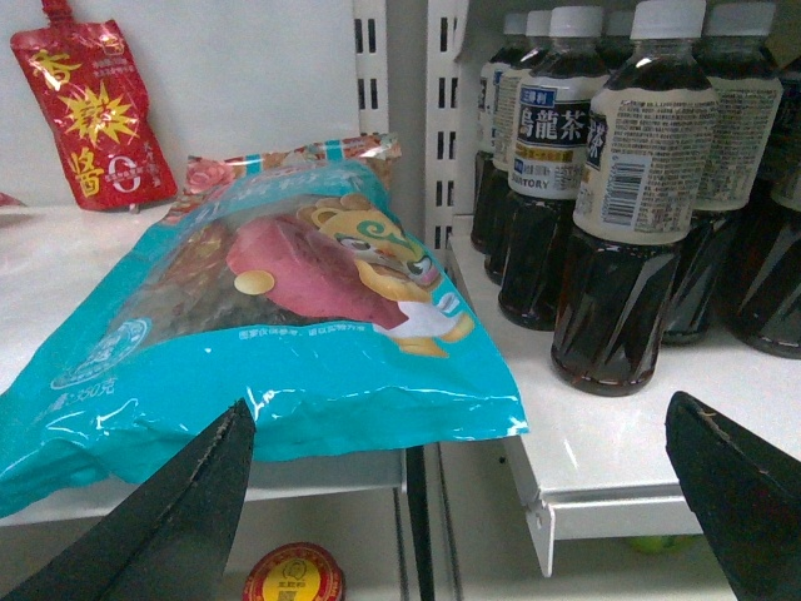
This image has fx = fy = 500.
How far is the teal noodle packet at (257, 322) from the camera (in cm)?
24.0
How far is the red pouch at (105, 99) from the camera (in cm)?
44.6
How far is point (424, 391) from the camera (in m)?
0.191
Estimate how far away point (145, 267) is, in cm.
31.5
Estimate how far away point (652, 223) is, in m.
0.253
